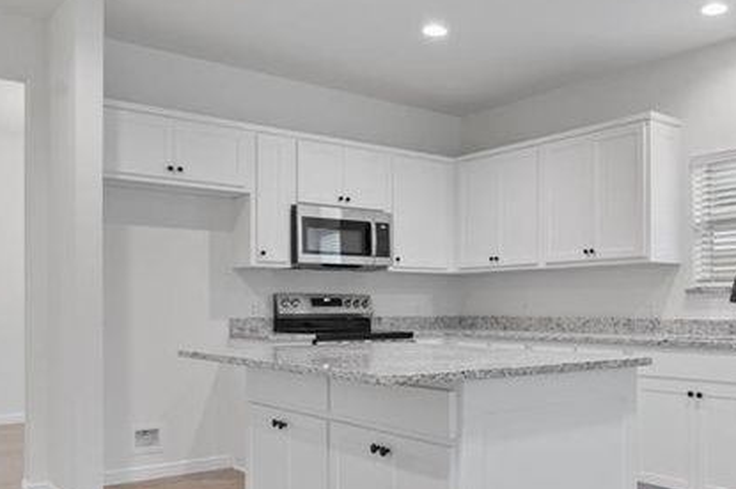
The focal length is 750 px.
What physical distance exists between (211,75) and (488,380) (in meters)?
4.12

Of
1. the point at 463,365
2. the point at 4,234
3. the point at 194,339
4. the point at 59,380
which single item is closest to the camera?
the point at 463,365

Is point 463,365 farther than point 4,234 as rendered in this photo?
No

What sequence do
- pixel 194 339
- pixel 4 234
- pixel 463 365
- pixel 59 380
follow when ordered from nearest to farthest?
pixel 463 365
pixel 59 380
pixel 194 339
pixel 4 234

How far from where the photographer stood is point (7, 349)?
8.60 metres

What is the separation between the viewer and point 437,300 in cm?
671

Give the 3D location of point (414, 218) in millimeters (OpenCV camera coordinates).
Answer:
(403, -192, 6206)

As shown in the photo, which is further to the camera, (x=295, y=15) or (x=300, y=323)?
(x=300, y=323)

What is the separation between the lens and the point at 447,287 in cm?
679

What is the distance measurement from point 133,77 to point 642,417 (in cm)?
395

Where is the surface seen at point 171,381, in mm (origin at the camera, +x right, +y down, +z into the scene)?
(-1298, 965, 5442)

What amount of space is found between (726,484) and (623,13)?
108 inches

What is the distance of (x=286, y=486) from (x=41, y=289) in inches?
97.5

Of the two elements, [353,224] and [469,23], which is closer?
[469,23]

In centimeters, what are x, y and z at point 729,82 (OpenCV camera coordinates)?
(229, -104, 456)

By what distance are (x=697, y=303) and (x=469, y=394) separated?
9.96 feet

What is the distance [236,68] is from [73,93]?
1564 mm

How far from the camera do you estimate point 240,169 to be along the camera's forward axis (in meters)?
5.47

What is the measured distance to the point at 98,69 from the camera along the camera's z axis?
4582mm

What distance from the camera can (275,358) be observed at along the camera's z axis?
290 centimetres

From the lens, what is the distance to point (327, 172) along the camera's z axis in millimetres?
5801

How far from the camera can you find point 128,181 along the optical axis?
5.20 m

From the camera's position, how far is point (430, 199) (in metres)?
6.31
